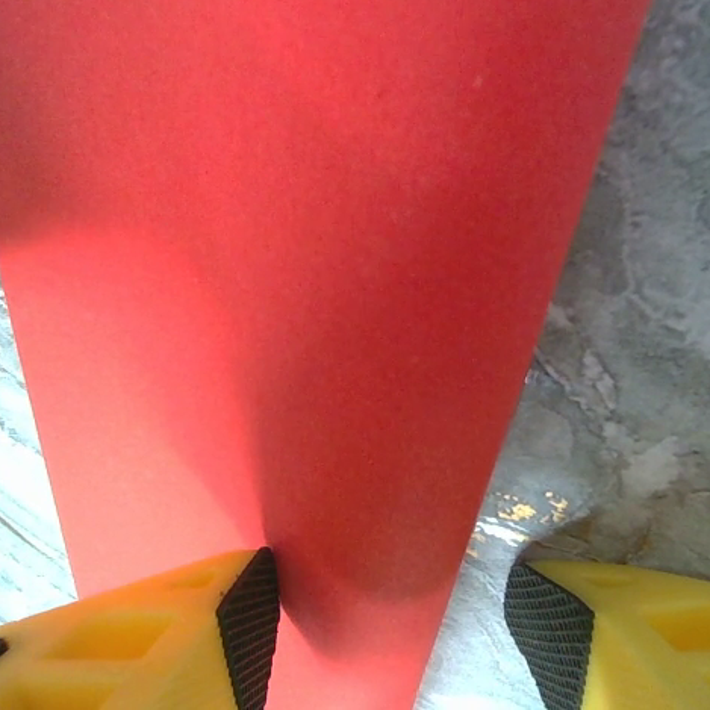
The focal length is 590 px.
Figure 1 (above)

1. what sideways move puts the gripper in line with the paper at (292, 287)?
1.4 centimetres left
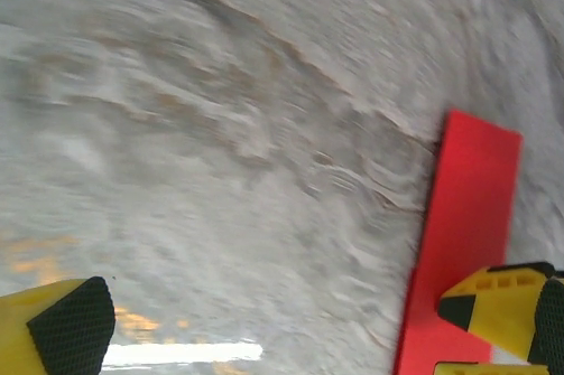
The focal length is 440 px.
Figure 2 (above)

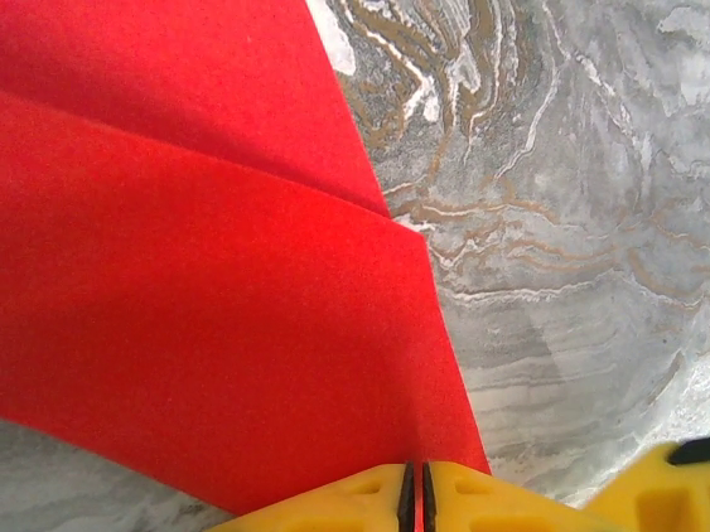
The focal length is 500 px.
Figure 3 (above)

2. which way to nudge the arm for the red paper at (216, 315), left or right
Left
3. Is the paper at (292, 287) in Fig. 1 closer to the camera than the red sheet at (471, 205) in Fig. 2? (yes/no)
Yes
